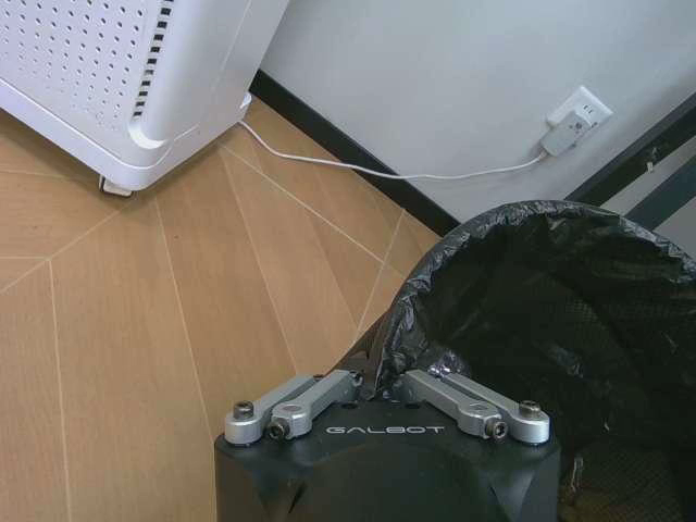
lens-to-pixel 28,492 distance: 38 cm.
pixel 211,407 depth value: 51 cm.
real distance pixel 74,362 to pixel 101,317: 6 cm.
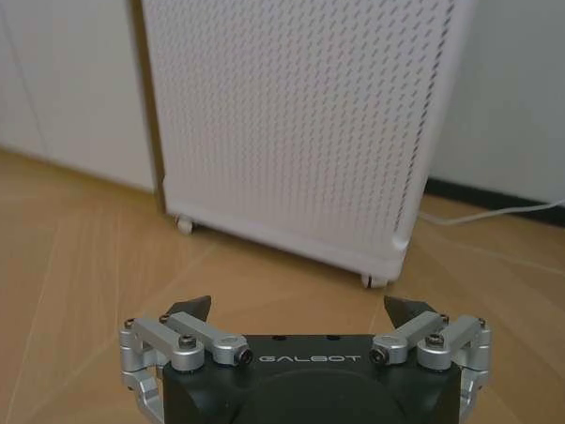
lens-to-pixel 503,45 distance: 89 cm.
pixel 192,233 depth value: 92 cm.
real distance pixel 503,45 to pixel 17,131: 132 cm.
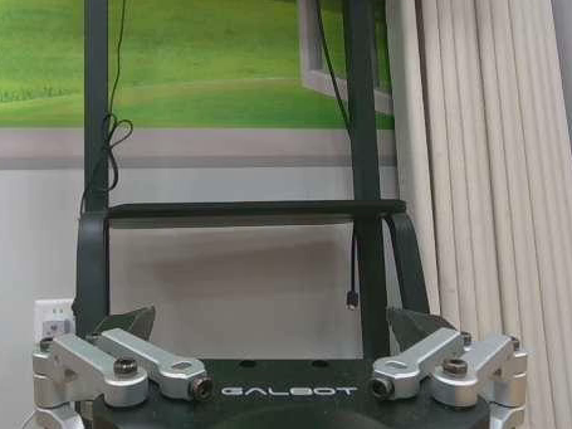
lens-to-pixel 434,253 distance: 99 cm.
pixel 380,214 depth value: 82 cm.
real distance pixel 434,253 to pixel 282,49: 54 cm.
